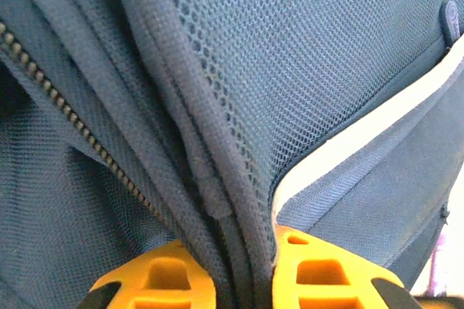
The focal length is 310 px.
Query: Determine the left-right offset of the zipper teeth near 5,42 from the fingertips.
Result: left by 4.2 centimetres
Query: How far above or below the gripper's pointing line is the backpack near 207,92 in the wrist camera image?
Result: up by 5.1 centimetres
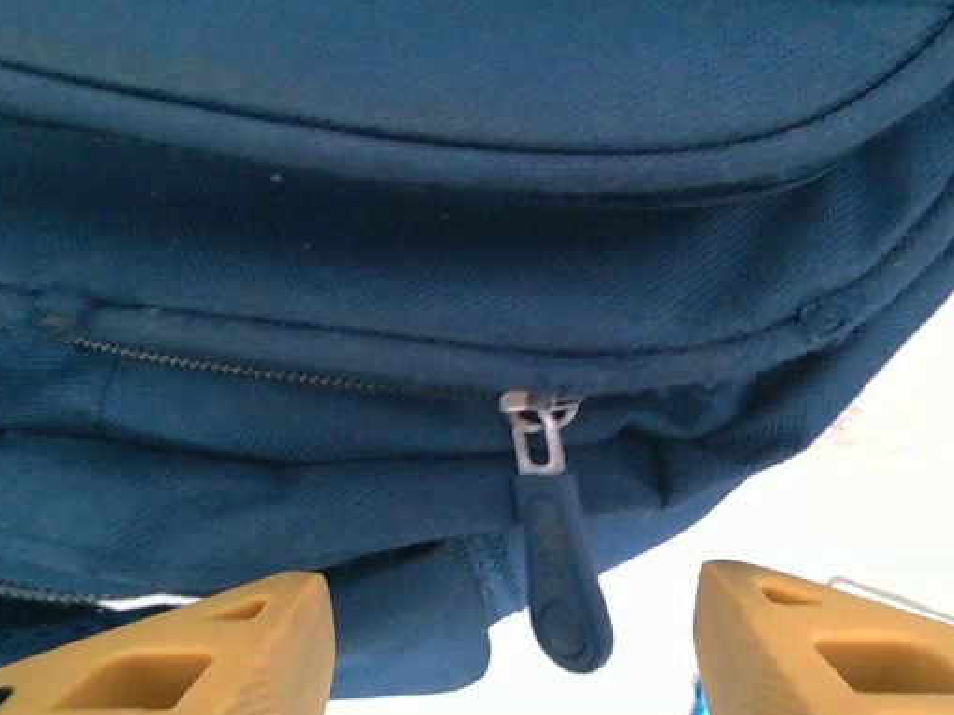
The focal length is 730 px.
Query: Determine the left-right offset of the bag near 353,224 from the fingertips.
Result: left by 2.0 centimetres
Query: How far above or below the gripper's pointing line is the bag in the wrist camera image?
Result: up by 4.4 centimetres
